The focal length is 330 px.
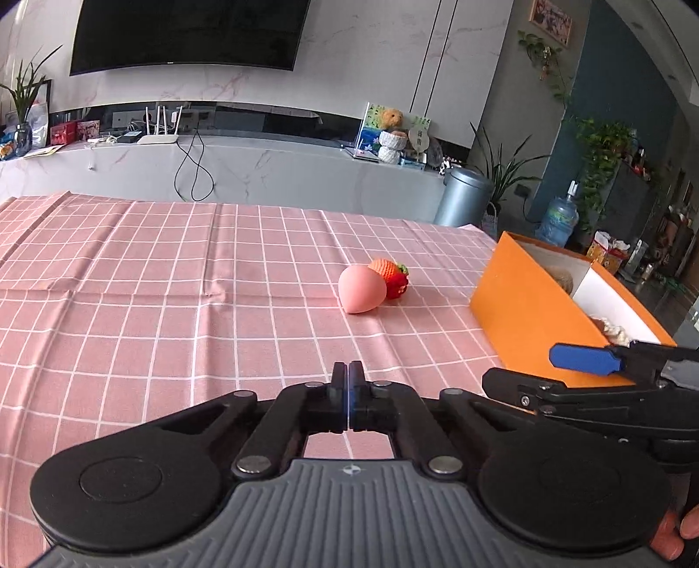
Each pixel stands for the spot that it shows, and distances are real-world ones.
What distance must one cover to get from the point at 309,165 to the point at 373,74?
639 millimetres

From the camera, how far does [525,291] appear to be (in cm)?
31.7

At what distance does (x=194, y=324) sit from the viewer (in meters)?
0.29

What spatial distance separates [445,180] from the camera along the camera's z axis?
5.239 feet

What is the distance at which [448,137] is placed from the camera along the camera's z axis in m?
1.76

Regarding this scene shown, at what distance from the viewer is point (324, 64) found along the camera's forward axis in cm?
136.2

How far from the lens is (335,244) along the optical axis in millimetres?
482

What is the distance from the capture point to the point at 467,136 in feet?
5.83

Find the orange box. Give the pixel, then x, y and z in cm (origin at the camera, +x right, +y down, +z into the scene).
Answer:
(524, 306), at (18.8, 1.5, 31.6)

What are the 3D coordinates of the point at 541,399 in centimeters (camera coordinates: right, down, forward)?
(9.1, 5.1, 13.0)

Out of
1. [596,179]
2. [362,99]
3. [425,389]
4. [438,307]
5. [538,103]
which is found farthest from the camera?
[596,179]

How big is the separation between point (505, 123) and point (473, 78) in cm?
40.2

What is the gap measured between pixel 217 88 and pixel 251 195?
621 mm

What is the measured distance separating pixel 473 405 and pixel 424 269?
1.335 ft

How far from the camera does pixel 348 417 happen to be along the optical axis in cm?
10.0

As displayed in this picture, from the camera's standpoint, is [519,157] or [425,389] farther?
[519,157]

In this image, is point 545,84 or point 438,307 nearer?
point 438,307

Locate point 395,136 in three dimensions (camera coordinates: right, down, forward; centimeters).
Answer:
(23.1, -80.7, 153.8)
